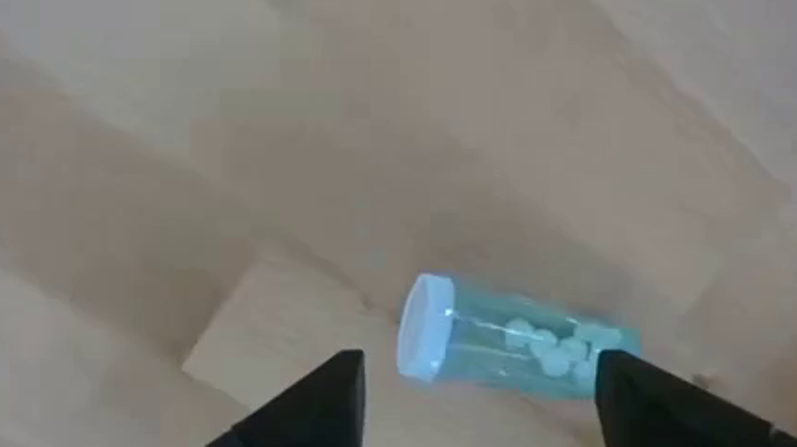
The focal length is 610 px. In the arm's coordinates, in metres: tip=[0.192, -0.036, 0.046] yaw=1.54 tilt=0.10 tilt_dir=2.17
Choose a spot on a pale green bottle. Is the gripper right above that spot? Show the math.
Pale green bottle: at (508, 342)
Where the gripper would land: (456, 276)
Gap right in the picture ≈ 0.013 m
Gap up in the picture ≈ -0.016 m
Picture right, in the arm's axes = (cos(yaw), sin(yaw)) = (cos(1.54), sin(1.54)) = (0.031, 1.000)
Picture up, in the arm's axes = (-sin(yaw), cos(yaw)) = (-1.000, 0.031)
Move = gap right × picture right + gap up × picture up = 0.013 × (0.031, 1.000) + (-0.016) × (-1.000, 0.031) = (0.016, 0.013) m
New position = tip + move = (0.192, -0.036) + (0.016, 0.013) = (0.208, -0.023) m
Length of the move = √(0.016² + 0.013²) = 0.021 m
Lined up (within 0.02 m)? 0.021 ≥ 0.02, so no
